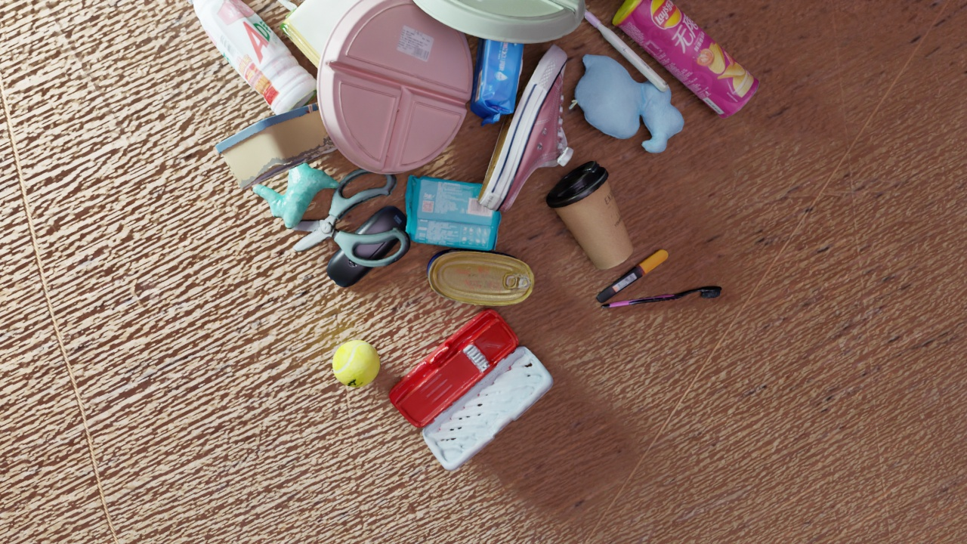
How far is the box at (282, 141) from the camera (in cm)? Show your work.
Opposite edges: (228, 166), (323, 124)
Actual size parallel to the image plane ≈ 12.6 cm
Size in the image = sqrt((323 - 228)^2 + (166 - 124)^2) = 104 px
Focal length ≈ 690 px
Distance = focal length * actual size / size in the image = 690 * 12.6 / 104 = 83.6 cm
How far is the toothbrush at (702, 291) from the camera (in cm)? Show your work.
Opposite edges: (601, 304), (720, 292)
Actual size parallel to the image plane ≈ 17.9 cm
Size in the image = sqrt((720 - 601)^2 + (304 - 292)^2) = 120 px
Distance = focal length * actual size / size in the image = 690 * 17.9 / 120 = 102.9 cm
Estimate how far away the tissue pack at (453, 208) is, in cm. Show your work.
Opposite edges: (405, 213), (500, 213)
Actual size parallel to the image plane ≈ 13.0 cm
Size in the image = 500 - 405 = 95 px
Distance = focal length * actual size / size in the image = 690 * 13.0 / 95 = 94.4 cm
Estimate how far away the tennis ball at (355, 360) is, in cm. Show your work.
Opposite edges: (331, 363), (380, 363)
Actual size parallel to the image plane ≈ 6.8 cm
Size in the image = 380 - 331 = 49 px
Distance = focal length * actual size / size in the image = 690 * 6.8 / 49 = 95.8 cm
